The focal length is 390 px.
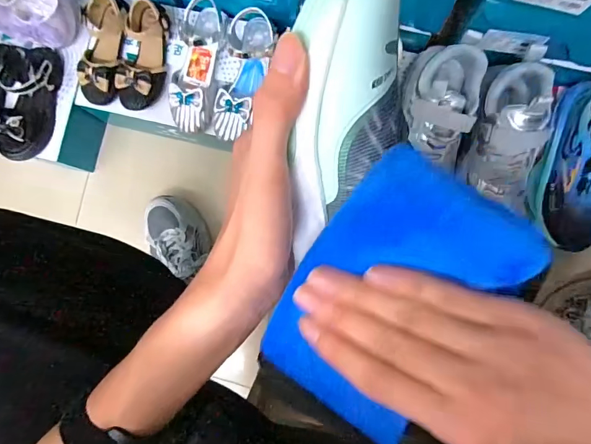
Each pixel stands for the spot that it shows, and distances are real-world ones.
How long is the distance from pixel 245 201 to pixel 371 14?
10.6 centimetres

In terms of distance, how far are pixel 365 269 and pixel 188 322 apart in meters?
0.101

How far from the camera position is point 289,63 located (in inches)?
7.23

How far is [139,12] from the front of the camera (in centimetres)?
66.7

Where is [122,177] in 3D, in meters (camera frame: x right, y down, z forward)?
(-0.353, -0.089, 0.789)

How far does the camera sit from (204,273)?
0.223m

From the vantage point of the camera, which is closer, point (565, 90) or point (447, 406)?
point (447, 406)

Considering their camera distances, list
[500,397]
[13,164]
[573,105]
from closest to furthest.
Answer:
[500,397] < [573,105] < [13,164]

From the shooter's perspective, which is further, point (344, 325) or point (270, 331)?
point (270, 331)

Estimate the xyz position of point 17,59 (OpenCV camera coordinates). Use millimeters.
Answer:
(-479, -279, 669)

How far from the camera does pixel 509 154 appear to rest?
544mm

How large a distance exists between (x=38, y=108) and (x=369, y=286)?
29.33 inches

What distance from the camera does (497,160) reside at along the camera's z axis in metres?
0.553

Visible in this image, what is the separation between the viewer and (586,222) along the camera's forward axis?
56.6 centimetres

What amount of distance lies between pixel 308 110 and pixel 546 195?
542 millimetres

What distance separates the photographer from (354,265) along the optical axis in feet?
0.646

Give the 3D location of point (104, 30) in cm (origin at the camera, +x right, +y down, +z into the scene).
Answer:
(-33.5, -33.3, 68.7)

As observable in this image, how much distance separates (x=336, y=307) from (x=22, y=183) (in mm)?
746

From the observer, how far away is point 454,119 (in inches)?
21.63

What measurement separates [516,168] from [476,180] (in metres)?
0.054

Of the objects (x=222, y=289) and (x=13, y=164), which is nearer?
(x=222, y=289)

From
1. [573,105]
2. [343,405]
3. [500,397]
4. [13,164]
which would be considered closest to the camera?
[500,397]

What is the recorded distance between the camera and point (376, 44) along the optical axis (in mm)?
188
